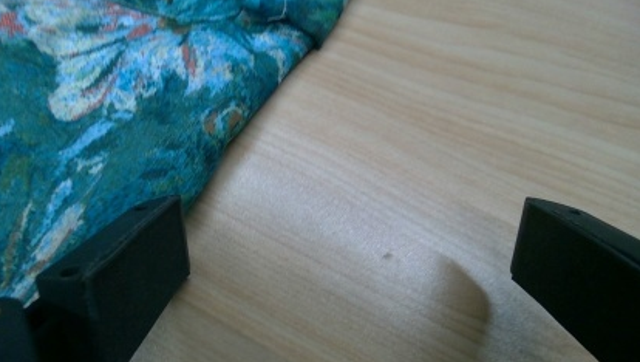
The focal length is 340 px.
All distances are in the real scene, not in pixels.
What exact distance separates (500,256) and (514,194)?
2.6cm

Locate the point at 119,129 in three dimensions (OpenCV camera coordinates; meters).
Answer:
(-0.064, -0.017, 0.107)

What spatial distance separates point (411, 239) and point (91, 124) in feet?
0.363

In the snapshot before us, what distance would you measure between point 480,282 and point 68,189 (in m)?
0.126

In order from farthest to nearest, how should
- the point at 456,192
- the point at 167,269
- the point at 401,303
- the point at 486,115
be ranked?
the point at 486,115
the point at 456,192
the point at 401,303
the point at 167,269

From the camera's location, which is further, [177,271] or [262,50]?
[262,50]

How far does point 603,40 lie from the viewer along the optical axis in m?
0.173

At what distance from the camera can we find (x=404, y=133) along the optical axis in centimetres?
12.9

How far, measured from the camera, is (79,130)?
0.108 m

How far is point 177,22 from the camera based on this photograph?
0.135 metres

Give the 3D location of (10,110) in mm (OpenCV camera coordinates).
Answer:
(-101, -23, 108)

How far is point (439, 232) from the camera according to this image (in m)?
0.109

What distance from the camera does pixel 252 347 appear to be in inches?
3.44

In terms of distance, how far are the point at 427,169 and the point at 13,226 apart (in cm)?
12.8

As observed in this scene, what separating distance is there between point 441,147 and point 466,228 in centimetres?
3.3

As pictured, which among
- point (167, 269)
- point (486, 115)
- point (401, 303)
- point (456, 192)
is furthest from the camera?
point (486, 115)

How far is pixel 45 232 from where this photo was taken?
3.53 inches

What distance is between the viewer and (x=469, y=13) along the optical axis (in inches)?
6.84

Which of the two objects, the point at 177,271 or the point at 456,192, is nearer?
the point at 177,271

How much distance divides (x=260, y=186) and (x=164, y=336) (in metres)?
0.050

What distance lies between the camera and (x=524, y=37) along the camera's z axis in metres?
0.168

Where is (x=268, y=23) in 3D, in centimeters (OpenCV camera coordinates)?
(-2.1, -6.4, 13.7)
